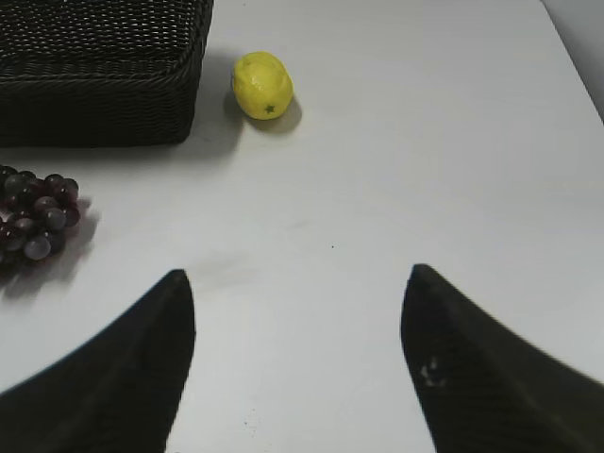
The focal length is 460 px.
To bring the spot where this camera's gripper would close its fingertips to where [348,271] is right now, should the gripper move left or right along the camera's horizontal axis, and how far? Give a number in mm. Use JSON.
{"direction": "right", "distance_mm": 37}

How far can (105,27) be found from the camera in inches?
21.20

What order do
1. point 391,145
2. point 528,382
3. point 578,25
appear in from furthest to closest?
point 578,25, point 391,145, point 528,382

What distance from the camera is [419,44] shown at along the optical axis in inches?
21.42

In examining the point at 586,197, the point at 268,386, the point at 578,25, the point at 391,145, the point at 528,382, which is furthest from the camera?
the point at 578,25

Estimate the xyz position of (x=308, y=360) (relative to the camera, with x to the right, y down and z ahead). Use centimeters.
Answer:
(0.3, 10.9, 33.7)

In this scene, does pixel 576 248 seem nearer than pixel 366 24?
Yes

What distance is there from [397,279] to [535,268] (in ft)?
0.340

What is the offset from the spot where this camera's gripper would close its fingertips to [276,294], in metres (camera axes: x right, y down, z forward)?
(-0.021, 0.043, 0.249)

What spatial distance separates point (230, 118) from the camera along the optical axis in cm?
49.6

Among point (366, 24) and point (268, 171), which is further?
point (366, 24)

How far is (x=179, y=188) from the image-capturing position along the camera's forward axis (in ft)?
1.465

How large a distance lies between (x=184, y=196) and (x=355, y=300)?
0.628 ft

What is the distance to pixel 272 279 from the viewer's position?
0.378 metres

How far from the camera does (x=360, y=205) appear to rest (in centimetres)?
41.2

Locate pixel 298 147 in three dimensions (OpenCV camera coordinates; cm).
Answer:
(-0.5, -6.2, 46.3)

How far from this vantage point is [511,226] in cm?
38.2

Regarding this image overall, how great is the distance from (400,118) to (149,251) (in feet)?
0.902

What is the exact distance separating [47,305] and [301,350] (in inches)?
8.50

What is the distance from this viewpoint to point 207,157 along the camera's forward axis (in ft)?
1.530

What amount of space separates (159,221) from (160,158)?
0.263 feet

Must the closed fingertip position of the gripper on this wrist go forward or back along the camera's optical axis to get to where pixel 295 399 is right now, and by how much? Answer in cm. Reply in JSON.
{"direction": "forward", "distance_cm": 20.0}

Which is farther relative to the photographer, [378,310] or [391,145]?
[391,145]

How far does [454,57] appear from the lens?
52.4 cm

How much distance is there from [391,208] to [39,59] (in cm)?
46.5

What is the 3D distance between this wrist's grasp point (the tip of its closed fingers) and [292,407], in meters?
0.226

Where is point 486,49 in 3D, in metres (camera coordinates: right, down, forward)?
(0.206, -0.181, 0.528)
